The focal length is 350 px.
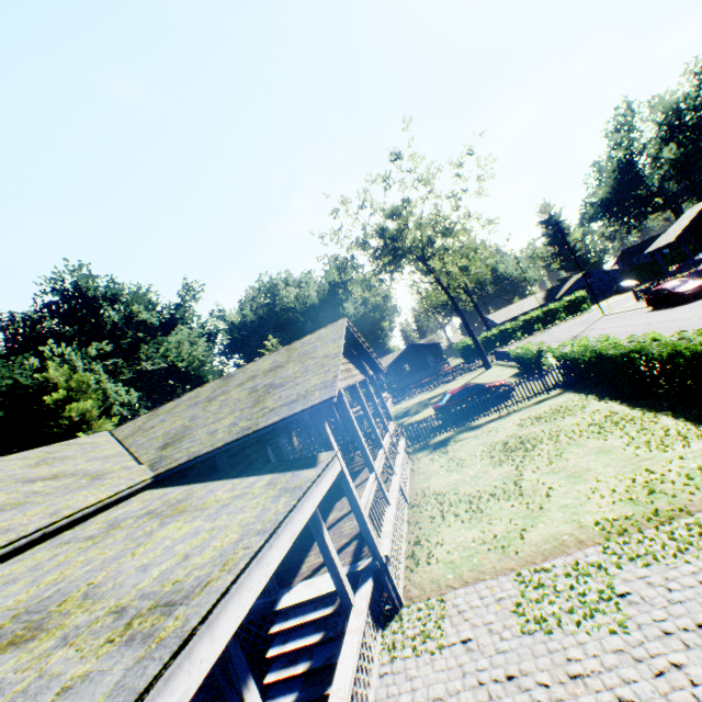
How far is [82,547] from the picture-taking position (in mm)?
4613

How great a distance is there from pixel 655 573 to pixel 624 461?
4.08 m

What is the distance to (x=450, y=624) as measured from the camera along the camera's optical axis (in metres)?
6.17

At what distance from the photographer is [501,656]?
5.18m

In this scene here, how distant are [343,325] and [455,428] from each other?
10.3m

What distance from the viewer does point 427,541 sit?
9.07m

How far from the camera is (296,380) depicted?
28.4 feet

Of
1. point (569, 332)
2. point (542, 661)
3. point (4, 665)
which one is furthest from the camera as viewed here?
point (569, 332)

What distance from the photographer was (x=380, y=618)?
6.96m

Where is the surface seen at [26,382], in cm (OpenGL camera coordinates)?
(-2767, -267, -2997)

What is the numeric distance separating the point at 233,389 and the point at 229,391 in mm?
156

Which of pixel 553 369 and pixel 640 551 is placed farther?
pixel 553 369

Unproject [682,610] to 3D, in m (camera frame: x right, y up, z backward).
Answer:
(4.45, -3.48, -4.70)

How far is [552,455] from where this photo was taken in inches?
427

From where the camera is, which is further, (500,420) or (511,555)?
(500,420)

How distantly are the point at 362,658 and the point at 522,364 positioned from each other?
2451 cm

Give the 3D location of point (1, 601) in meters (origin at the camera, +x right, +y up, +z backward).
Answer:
(-3.54, -2.54, -3.55)

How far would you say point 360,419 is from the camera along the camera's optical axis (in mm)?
33562

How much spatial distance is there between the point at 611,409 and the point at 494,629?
32.3ft

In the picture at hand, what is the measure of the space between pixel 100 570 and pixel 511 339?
190 feet

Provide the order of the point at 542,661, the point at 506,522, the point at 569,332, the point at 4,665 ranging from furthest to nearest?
the point at 569,332 > the point at 506,522 > the point at 542,661 > the point at 4,665

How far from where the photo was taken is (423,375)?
2520 inches

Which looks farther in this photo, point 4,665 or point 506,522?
point 506,522
